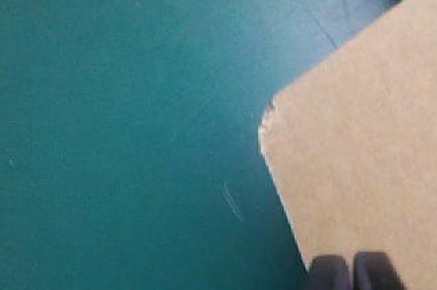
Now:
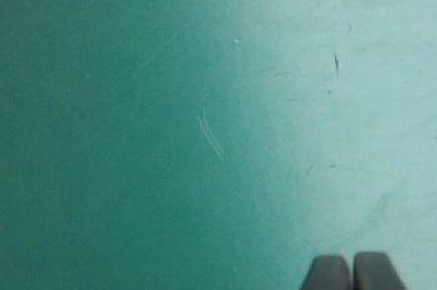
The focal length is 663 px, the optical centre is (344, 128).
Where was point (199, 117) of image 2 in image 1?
[222, 187]
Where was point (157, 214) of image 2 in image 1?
[192, 272]
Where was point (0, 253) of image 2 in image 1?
out of view
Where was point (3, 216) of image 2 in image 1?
[66, 273]
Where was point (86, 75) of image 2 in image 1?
[123, 147]
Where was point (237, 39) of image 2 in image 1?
[252, 114]
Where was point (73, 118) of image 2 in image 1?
[115, 187]
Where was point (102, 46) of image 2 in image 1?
[135, 119]
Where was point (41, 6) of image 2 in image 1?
[77, 79]
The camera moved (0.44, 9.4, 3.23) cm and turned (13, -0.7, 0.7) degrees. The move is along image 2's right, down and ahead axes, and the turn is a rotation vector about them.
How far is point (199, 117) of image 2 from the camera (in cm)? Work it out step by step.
Same point in image 1: (222, 187)
Lens distortion: small
Without the rotation = (222, 187) rotated by (-13, 0.7, -0.7) degrees = (226, 346)
Parallax in y = 346 - 117 = 229 px
Pixels from centre = 346 - 128 = 218 px
Depth = (focal length × move down - pixels from centre × move ahead) / parallax = (663 × 9.4 - 218 × 3.23) / 229 = (6232.2 - 704.14) / 229 = 5528.06 / 229 = 24.1 cm
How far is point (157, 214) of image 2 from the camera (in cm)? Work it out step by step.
Same point in image 1: (192, 272)
Lens distortion: small
Without the rotation = (192, 272) rotated by (-13, 0.7, -0.7) degrees = (192, 442)
Parallax in y = 442 - 214 = 228 px
Pixels from centre = 442 - 128 = 314 px
Depth = (focal length × move down - pixels from centre × move ahead) / parallax = (663 × 9.4 - 314 × 3.23) / 228 = (6232.2 - 1014.22) / 228 = 5217.98 / 228 = 22.9 cm
